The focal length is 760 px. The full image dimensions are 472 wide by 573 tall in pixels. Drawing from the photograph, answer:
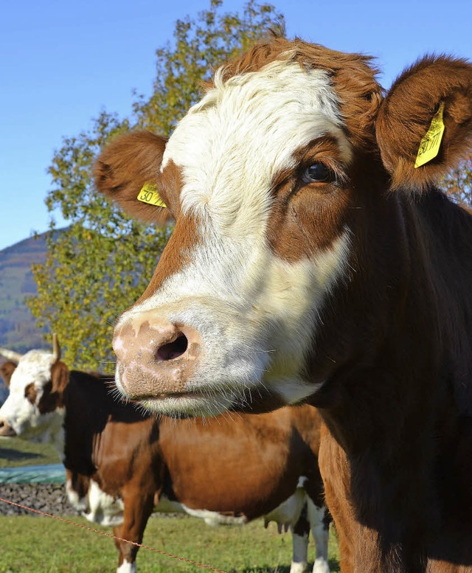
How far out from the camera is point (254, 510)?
822 cm

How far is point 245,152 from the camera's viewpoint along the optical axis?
2.33m

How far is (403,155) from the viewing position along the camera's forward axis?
235 centimetres

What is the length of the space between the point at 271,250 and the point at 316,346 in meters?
0.32

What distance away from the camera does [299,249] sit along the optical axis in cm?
225

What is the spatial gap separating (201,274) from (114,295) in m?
12.7

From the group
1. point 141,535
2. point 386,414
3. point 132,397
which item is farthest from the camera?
point 141,535

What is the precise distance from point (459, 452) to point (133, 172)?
178 cm

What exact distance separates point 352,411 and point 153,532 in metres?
9.81

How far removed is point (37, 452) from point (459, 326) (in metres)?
22.1

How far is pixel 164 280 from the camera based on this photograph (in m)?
2.13

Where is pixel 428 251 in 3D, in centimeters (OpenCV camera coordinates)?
(68, -12, 267)

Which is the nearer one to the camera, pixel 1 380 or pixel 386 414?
pixel 386 414

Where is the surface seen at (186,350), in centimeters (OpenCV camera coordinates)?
(-13, 17, 200)

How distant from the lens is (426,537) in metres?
2.48

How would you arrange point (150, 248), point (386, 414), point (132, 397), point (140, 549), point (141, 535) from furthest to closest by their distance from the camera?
point (150, 248) → point (140, 549) → point (141, 535) → point (386, 414) → point (132, 397)

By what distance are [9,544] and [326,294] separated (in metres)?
8.74

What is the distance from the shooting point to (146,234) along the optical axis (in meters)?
14.5

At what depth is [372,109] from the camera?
243 cm

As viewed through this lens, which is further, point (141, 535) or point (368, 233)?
point (141, 535)

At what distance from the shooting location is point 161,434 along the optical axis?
8.36m

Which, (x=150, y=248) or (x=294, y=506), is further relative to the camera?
(x=150, y=248)

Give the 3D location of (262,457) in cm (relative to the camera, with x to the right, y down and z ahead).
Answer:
(29, 183, 814)
